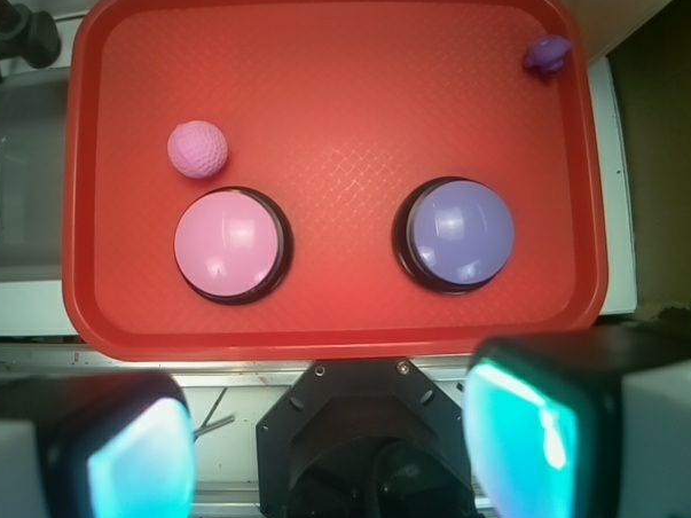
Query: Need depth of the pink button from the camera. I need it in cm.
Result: about 24.9 cm
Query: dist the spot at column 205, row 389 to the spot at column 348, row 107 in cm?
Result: about 24.4 cm
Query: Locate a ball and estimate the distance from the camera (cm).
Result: column 197, row 149, 25.4 cm
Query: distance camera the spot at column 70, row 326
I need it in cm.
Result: about 27.9 cm
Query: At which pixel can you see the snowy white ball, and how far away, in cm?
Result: I don't see a snowy white ball.
